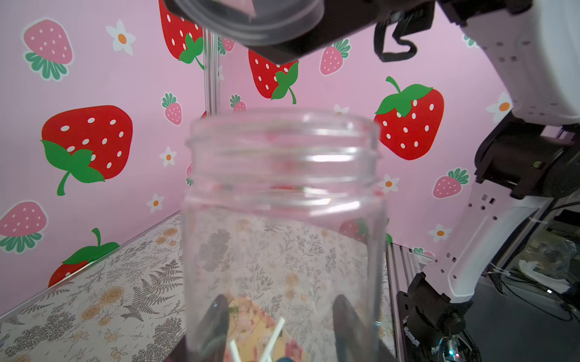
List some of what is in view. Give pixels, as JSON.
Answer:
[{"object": "lid", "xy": [251, 22]}]

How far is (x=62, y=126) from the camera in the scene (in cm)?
42.1

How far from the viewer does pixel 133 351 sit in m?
0.066

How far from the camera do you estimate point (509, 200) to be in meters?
0.261

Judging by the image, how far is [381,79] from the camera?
54.9 cm

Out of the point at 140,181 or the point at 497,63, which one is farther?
the point at 140,181

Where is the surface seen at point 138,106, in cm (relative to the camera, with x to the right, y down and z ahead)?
(-39.1, -20.7, 54.7)

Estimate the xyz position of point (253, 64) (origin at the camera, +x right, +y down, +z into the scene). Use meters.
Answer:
(-0.097, -0.385, 0.673)

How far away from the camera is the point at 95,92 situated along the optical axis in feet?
1.504

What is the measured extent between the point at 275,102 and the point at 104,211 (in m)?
0.571

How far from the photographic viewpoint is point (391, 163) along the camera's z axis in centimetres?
60.7

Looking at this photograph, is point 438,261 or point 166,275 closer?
point 438,261

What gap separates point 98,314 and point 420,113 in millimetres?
860

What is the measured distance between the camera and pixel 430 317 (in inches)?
13.98

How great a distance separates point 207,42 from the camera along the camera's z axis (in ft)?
2.264

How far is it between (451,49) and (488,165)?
0.358 m

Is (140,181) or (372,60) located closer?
(372,60)

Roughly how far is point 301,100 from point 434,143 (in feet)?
1.305
